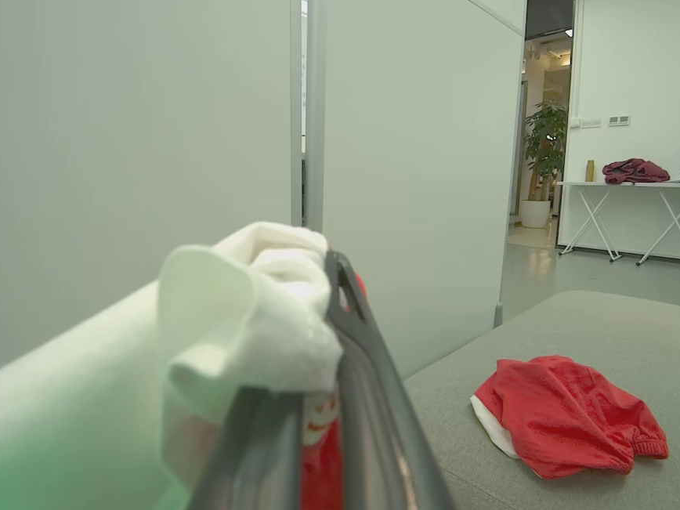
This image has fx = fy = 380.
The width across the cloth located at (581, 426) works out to 0.19 m.
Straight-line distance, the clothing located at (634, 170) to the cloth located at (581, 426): 3.95 m.
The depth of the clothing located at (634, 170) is 3.31 m.
